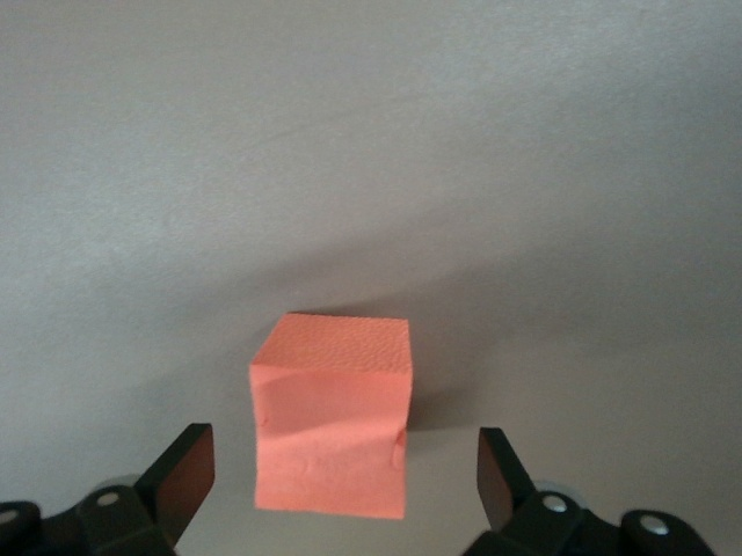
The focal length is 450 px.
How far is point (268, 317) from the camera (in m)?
0.21
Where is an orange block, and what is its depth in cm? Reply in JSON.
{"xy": [331, 377], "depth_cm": 15.8}
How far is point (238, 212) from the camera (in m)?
0.20
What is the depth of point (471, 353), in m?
0.21
